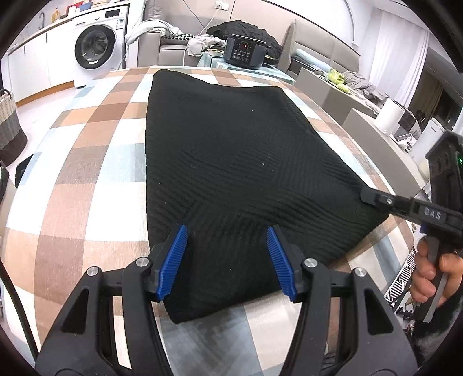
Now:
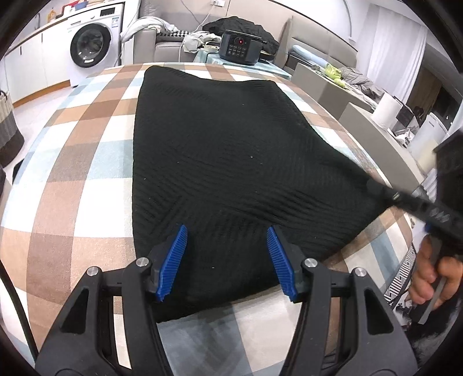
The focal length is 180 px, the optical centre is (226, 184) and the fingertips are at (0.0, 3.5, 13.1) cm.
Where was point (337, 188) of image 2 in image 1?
[343, 195]
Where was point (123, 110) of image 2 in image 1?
[132, 113]
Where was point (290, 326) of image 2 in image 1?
[290, 330]
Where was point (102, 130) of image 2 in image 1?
[111, 133]
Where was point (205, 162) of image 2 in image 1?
[219, 169]
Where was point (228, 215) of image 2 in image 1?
[241, 222]
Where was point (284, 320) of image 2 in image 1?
[285, 324]
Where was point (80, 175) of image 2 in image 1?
[90, 178]
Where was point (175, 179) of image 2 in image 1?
[190, 184]
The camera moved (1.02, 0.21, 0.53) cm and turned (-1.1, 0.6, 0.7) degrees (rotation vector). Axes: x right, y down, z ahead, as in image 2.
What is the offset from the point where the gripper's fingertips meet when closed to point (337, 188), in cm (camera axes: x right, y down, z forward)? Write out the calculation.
Match in image 1: (343, 195)
Lens distortion: too large to triangulate
Estimated depth ≈ 18.2 cm
Right of the camera ≈ 13.0 cm
Down from the camera ≈ 0.4 cm
Offset = (right, down, depth) − fingertips = (13.0, 0.4, 18.2) − (0.0, 3.5, 13.1) = (13.0, -3.1, 5.1) cm
Would the fingertips close on that exact spot? no
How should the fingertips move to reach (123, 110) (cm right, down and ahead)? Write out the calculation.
Match in image 1: (132, 113)
Lens distortion: too large to triangulate
Estimated depth ≈ 24.1 cm
Right of the camera ≈ -16.9 cm
Down from the camera ≈ -12.2 cm
Offset = (right, down, depth) − fingertips = (-16.9, -12.2, 24.1) − (0.0, 3.5, 13.1) = (-16.9, -15.7, 11.0) cm
Would the fingertips close on that exact spot? no
